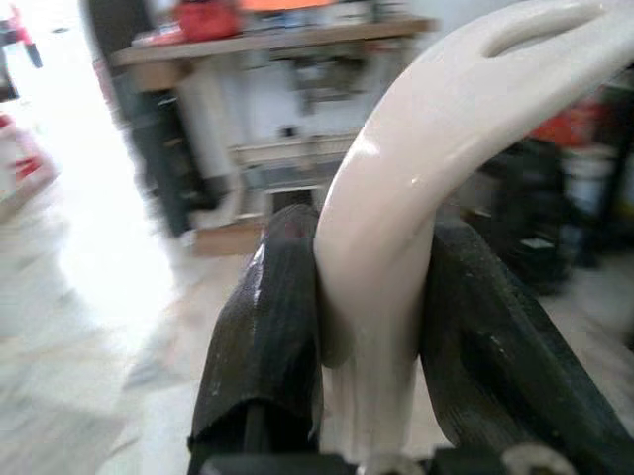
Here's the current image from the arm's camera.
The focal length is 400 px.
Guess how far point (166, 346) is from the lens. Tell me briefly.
It's about 1.044 m away.
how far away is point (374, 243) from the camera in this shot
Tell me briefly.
Around 0.060 m.
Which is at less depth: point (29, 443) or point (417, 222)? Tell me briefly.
Point (417, 222), it seems.
